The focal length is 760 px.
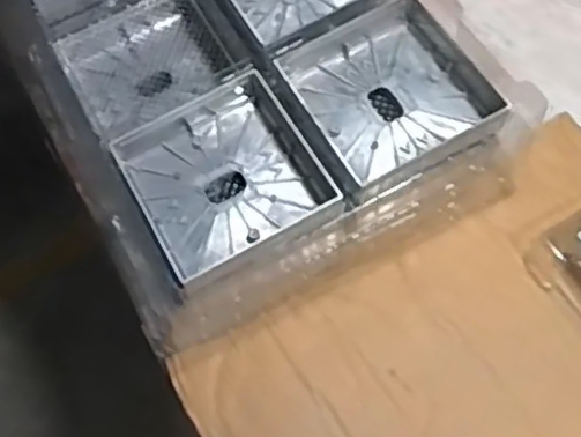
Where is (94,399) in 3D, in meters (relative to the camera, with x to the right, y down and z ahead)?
(-0.365, 0.335, 1.403)

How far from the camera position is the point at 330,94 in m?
0.63

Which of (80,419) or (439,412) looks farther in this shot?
(80,419)

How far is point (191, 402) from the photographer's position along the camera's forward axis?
62.0 centimetres

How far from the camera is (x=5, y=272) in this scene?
145.2 centimetres

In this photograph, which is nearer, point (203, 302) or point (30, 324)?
point (203, 302)

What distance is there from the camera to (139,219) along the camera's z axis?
0.59 m

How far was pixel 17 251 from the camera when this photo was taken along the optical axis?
4.737 feet

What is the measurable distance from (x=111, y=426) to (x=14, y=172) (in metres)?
0.50

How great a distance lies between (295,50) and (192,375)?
280 millimetres

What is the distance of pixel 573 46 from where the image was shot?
0.75 metres

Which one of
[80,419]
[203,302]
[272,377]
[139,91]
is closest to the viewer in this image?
[203,302]

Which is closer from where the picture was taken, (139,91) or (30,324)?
(139,91)

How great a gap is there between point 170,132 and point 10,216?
0.92 m

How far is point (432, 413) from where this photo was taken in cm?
60.6

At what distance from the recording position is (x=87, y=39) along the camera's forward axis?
0.69 meters

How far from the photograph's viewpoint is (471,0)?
772 millimetres

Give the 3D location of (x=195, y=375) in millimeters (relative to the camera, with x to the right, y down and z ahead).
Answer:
(-78, 128, 626)

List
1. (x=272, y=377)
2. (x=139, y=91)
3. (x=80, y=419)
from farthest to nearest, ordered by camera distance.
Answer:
(x=80, y=419) > (x=139, y=91) > (x=272, y=377)

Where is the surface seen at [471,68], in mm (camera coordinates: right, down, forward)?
(143, -119, 613)

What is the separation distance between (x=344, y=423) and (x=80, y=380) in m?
0.93

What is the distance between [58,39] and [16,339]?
92.9 cm

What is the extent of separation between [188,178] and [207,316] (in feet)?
0.37
